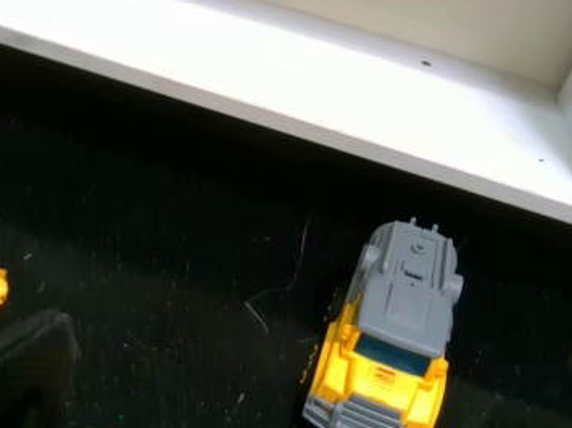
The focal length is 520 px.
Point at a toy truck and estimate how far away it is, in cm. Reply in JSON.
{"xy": [374, 399], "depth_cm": 22.5}
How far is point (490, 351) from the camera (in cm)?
30.9
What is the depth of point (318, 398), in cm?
23.2
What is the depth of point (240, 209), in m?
0.371
